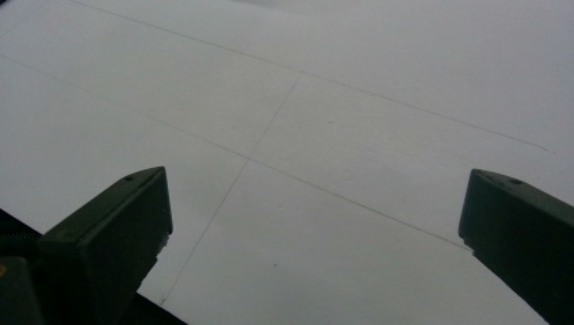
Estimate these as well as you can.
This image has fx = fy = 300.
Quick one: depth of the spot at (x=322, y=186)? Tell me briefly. Approximately 20.3 centimetres.
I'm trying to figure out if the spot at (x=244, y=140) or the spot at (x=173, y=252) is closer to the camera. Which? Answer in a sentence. The spot at (x=173, y=252) is closer to the camera.
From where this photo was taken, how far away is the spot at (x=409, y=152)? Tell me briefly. About 21.1 centimetres from the camera.
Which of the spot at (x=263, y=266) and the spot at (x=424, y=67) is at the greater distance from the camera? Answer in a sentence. The spot at (x=424, y=67) sits farther back.
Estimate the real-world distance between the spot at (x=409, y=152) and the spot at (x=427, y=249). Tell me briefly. ~6.9 centimetres
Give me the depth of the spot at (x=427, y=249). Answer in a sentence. The spot at (x=427, y=249) sits about 18.0 centimetres away.
